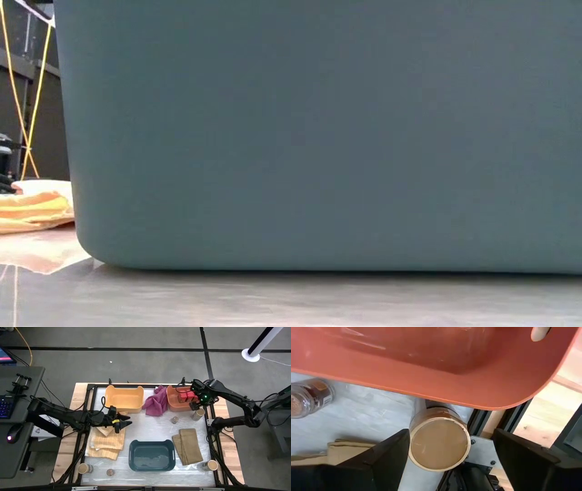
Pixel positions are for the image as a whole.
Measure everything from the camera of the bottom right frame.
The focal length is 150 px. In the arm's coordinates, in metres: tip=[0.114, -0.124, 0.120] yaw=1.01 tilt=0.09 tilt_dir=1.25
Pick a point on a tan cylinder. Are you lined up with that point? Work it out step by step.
Tan cylinder: pixel (438, 443)
Spot straight below the gripper: (448, 422)
Gap right in the image ≈ -0.008 m
Gap up in the image ≈ -0.021 m
Image right, in the arm's axes = (cos(yaw), sin(yaw)) = (cos(1.01), sin(1.01)) = (0.532, 0.847)
Image up, in the arm's axes = (-sin(yaw), cos(yaw)) = (-0.847, 0.532)
Move = gap right · image right + gap up · image up = -0.008 · (0.532, 0.847) + (-0.021) · (-0.847, 0.532) = (0.014, -0.018) m
Target = tip + move = (0.114, -0.124) + (0.014, -0.018) = (0.128, -0.142) m
Distance to move = √(0.014² + (-0.018)²) = 0.023 m
Lined up (within 0.02 m)? 0.023 ≥ 0.02, so no
